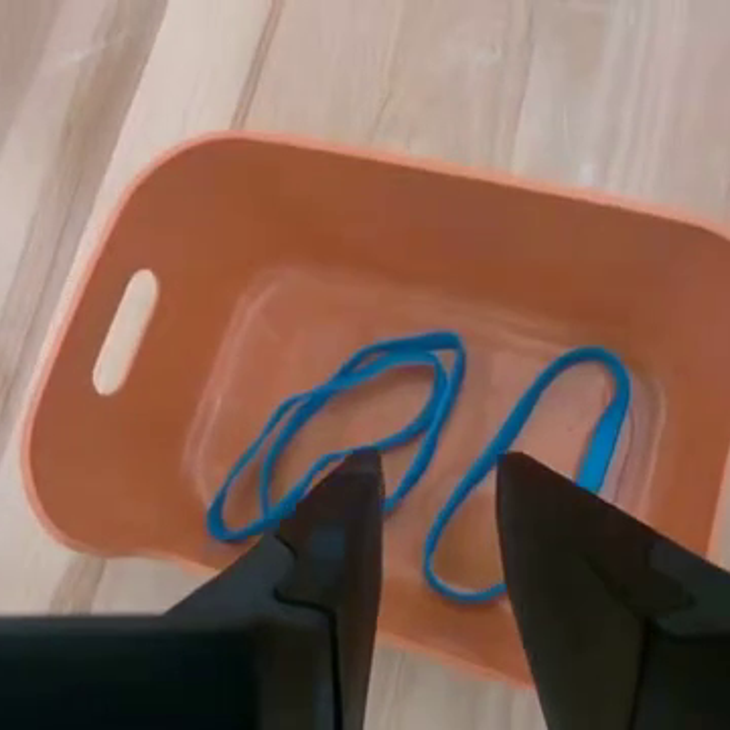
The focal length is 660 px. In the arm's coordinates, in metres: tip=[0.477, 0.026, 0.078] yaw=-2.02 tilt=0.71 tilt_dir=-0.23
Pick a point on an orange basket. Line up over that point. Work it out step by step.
Orange basket: pixel (321, 250)
Going straight down, the gripper lands at: (466, 525)
Offset right in the image ≈ -0.038 m
Offset up in the image ≈ 0.077 m
Image right, in the arm's axes = (cos(yaw), sin(yaw)) = (cos(-2.02), sin(-2.02)) = (-0.434, -0.901)
Image up, in the arm's axes = (-sin(yaw), cos(yaw)) = (0.901, -0.434)
Move = offset right × image right + offset up × image up = -0.038 × (-0.434, -0.901) + 0.077 × (0.901, -0.434) = (0.086, 0.001) m
Target = tip + move = (0.477, 0.026) + (0.086, 0.001) = (0.563, 0.027) m
Length of the move = √(0.086² + 0.001²) = 0.086 m
Lined up before moving (within 0.02 m)? 0.086 ≥ 0.02, so no
